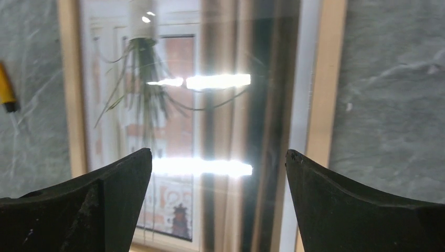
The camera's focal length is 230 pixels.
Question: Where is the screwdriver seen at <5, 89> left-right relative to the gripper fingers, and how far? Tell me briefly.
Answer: Roughly 34.8 centimeters left for the screwdriver seen at <5, 89>.

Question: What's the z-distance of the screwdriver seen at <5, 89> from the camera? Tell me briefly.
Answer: It's about 36.0 centimeters away.

